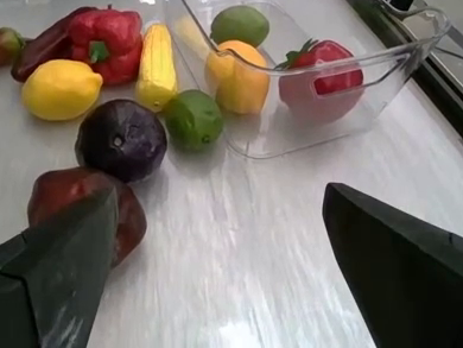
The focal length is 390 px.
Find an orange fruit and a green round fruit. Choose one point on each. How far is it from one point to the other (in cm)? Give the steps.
Orange fruit: at (236, 77), depth ~ 30.8 cm
Green round fruit: at (240, 26), depth ~ 39.6 cm
Gap across the image ~ 6.8 cm
Depth gap = 39.6 - 30.8 = 8.8 cm
Distance = sqrt(gap across the image**2 + depth gap**2) = sqrt(6.8**2 + 8.8**2) = 11.1 cm
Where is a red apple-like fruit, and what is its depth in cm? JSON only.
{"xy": [321, 75], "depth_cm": 26.2}
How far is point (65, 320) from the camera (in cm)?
7.6
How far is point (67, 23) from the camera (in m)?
0.393
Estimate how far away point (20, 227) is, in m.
0.290
